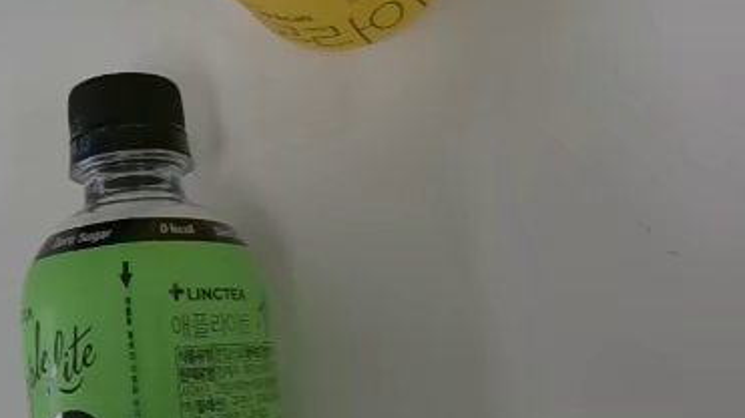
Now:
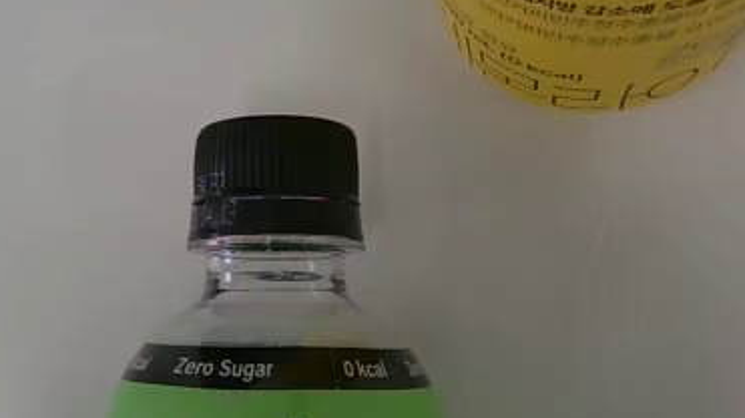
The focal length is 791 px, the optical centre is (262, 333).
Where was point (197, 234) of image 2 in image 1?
[72, 163]
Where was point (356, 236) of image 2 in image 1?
[183, 152]
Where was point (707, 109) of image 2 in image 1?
[437, 32]
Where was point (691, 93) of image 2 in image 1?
[425, 22]
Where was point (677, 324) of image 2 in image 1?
[439, 190]
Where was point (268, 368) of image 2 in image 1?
[108, 233]
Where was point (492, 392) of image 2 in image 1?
[320, 265]
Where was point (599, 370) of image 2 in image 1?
[391, 235]
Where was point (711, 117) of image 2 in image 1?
[440, 37]
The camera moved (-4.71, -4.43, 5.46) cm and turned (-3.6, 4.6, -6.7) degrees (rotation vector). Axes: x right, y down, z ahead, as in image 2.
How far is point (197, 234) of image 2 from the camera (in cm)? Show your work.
Same point in image 1: (72, 163)
Lens distortion: small
Corrected for the turn = (72, 163) rotated by (3.6, -4.6, 6.7) degrees = (25, 80)
Disparity in x = 25 - 197 = -172 px
Pixels from centre = 25 - 262 = -237 px
Depth = (focal length · move right - pixels from centre · move ahead) / disparity = (791 · (-4.71) - (-237) · 5.46) / (-172) = (-3725.61 - (-1294.02)) / (-172) = -2431.59 / (-172) = 14.1 cm
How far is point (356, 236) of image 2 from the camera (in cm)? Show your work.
Same point in image 1: (183, 152)
Lens distortion: small
Corrected for the turn = (183, 152) rotated by (3.6, -4.6, 6.7) degrees = (142, 85)
Disparity in x = 142 - 356 = -214 px
Pixels from centre = 142 - 262 = -120 px
Depth = (focal length · move right - pixels from centre · move ahead) / disparity = (791 · (-4.71) - (-120) · 5.46) / (-214) = (-3725.61 - (-655.2)) / (-214) = -3070.41 / (-214) = 14.3 cm
